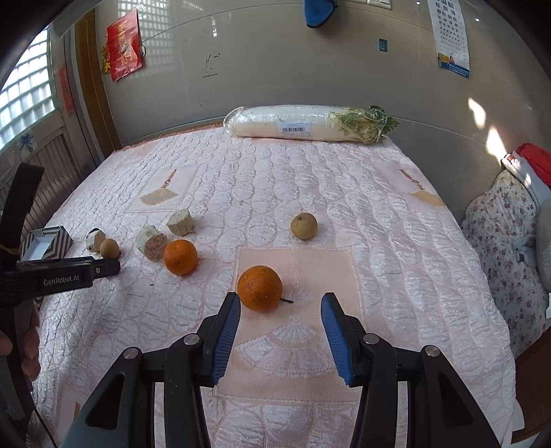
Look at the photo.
In terms of distance from the camera, by what margin does the small tan fruit seen at 303,225 exceed the surface at 306,307? In mm, please. Number only. -> 35
How far does the camera sit from the wrapped white radish seen at 303,123? In mm, please. Number only. -> 328
What is the depth separation between the surface at 274,205 and the surface at 266,97, the farther of the two? In mm, please. Number only. -> 324
